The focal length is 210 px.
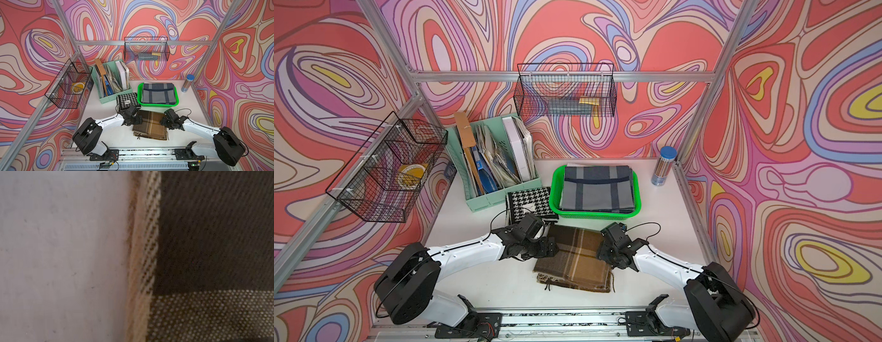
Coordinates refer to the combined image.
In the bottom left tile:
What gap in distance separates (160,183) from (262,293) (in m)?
0.065

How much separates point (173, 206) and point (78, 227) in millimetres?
48

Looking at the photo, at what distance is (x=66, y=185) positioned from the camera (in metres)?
0.098

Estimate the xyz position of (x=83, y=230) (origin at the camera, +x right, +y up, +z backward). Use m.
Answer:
(-0.023, 0.011, -0.103)

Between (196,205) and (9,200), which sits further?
(9,200)

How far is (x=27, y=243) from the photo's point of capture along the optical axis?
0.328ft

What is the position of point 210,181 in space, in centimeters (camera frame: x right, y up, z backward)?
(2.8, 2.7, -7.5)

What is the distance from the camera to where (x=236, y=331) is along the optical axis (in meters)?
0.086

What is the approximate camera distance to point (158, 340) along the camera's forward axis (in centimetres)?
7.7

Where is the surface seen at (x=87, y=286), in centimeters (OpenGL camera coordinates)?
(-2.2, -1.3, -10.8)

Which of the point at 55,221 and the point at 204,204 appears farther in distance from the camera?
the point at 55,221

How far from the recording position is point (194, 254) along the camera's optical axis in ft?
0.254

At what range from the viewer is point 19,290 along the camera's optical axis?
0.338ft

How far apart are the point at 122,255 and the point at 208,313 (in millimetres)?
49

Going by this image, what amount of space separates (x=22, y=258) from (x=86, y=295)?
0.098 ft

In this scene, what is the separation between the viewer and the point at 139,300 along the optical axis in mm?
75

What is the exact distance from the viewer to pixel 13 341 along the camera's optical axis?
10.7 centimetres

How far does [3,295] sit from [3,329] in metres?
0.014

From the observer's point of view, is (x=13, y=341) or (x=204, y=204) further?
(x=13, y=341)

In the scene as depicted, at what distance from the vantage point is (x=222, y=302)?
0.083m

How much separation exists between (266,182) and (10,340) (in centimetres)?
12.8
